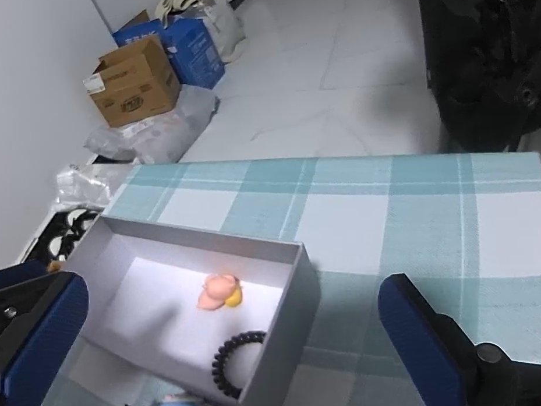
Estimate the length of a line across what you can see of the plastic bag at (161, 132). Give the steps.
Physical span: about 41.8 cm
Edges: (110, 158), (216, 105)
Span in pixels = sqrt((216 - 110)^2 + (158 - 105)^2) = 119 px
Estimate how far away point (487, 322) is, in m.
0.165
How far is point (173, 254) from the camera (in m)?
0.277
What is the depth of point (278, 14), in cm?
186.7
